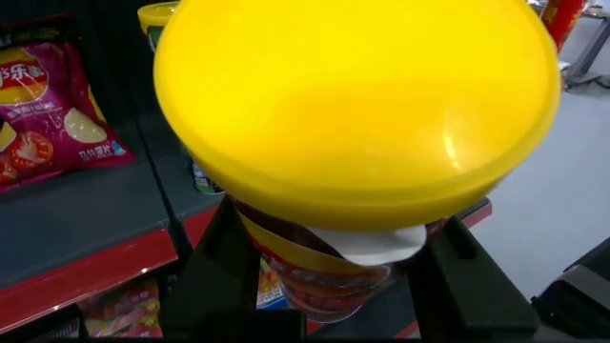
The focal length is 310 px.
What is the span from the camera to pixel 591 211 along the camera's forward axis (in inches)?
69.98

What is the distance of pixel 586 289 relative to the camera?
380 mm

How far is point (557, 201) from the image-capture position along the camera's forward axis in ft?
5.96

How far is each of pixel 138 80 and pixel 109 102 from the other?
0.06 m

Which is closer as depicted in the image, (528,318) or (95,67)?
(528,318)

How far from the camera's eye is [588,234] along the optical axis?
1.66 m

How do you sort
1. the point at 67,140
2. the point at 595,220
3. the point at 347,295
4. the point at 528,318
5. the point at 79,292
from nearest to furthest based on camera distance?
the point at 528,318, the point at 347,295, the point at 79,292, the point at 67,140, the point at 595,220

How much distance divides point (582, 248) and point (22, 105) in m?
2.20

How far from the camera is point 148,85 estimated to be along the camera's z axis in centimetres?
53.0

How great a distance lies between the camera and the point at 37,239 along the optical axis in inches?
12.66

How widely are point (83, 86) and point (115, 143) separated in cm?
10.3

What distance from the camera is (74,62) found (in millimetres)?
432

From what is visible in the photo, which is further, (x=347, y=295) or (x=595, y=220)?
(x=595, y=220)

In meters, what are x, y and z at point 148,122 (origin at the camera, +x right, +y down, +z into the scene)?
(-0.265, -0.089, 0.521)

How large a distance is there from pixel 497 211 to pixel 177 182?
1.81m

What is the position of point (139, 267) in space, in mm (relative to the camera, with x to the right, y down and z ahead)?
(-173, 96, 322)

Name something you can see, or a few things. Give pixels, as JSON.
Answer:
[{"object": "yellow-lidded chip can", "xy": [353, 95]}]

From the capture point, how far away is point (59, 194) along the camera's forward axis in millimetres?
381
